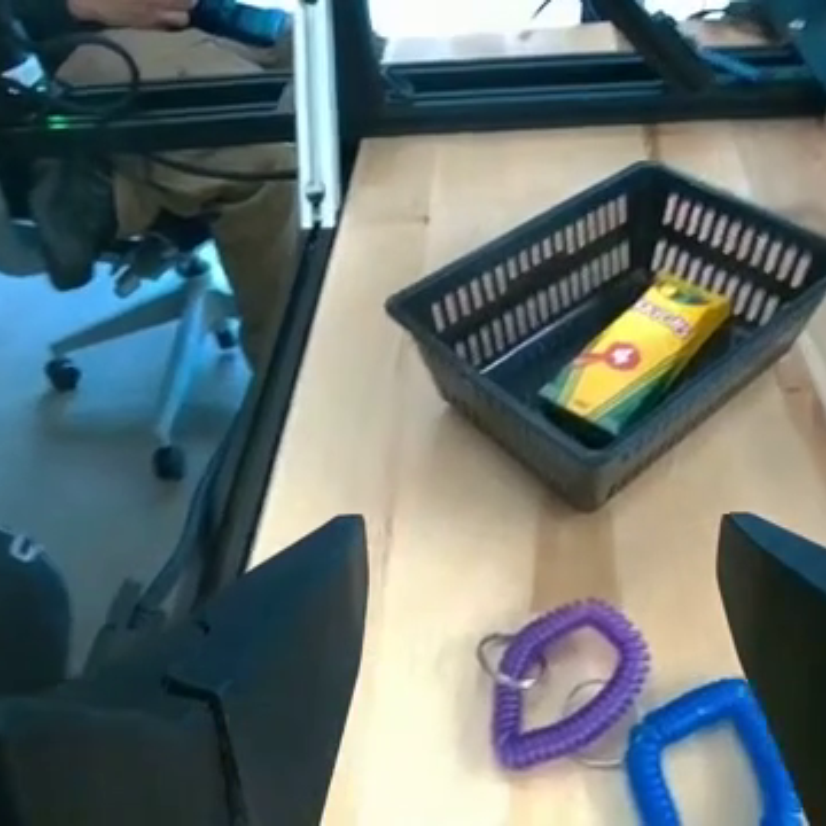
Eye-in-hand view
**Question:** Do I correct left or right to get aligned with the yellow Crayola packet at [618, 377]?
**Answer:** right

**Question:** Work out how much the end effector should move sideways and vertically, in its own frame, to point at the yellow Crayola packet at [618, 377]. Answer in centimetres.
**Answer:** right 4.2 centimetres and down 3.8 centimetres

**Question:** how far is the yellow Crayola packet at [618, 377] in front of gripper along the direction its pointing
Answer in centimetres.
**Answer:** 19.4 centimetres

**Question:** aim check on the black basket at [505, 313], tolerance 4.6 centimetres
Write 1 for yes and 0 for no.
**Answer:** 1

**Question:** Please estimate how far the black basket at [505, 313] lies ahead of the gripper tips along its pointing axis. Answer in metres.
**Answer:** 0.223 metres

